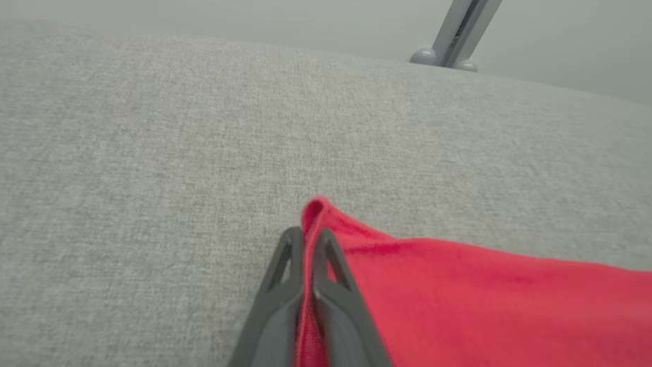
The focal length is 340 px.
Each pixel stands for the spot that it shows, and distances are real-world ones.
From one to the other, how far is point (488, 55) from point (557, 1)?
108 millimetres

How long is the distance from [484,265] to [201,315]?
9.4cm

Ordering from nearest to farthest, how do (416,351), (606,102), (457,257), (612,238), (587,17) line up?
(416,351)
(457,257)
(612,238)
(606,102)
(587,17)

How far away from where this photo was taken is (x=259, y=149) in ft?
0.492

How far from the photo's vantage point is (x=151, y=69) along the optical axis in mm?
181

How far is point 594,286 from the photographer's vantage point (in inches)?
4.76

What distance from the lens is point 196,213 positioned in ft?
0.394

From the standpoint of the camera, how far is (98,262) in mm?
101

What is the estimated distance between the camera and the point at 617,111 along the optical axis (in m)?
0.262

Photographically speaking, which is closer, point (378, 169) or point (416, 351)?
point (416, 351)

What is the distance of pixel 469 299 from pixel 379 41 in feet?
1.683

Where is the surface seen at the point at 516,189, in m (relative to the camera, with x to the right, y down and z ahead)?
(0.090, 0.003, 0.163)

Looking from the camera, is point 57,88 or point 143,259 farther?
point 57,88

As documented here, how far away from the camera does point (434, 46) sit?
0.564m

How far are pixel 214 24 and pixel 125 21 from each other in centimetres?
12.7

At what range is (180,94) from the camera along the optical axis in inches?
6.64

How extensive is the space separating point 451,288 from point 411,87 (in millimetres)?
144

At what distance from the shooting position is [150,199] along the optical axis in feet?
0.396

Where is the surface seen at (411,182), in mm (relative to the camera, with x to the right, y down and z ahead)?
(38, -1, 152)

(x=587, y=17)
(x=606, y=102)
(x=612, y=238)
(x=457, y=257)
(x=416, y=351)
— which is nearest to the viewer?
(x=416, y=351)

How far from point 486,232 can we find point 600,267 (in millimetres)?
42

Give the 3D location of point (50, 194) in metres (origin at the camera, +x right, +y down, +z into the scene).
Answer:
(-0.096, 0.003, 0.115)

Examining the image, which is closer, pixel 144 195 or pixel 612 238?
pixel 144 195
